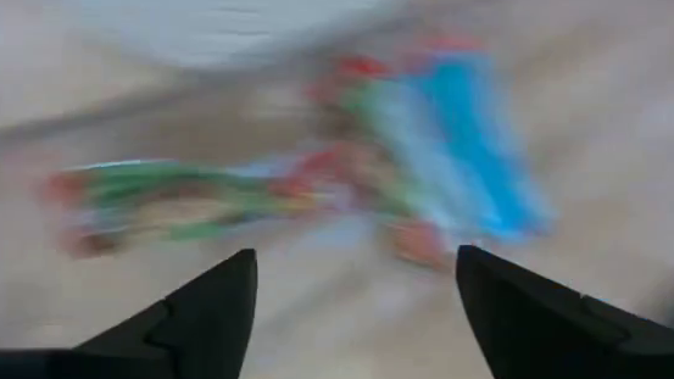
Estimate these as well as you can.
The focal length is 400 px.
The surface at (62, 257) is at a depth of 7.7 inches.
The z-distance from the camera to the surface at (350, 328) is 9.7 inches.
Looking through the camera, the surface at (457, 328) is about 10.5 inches away.
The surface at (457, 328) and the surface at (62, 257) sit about 9.5 inches from each other.
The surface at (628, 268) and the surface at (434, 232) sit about 6.3 inches from each other.
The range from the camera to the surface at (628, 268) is 11.4 inches.
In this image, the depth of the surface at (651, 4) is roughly 9.5 inches.
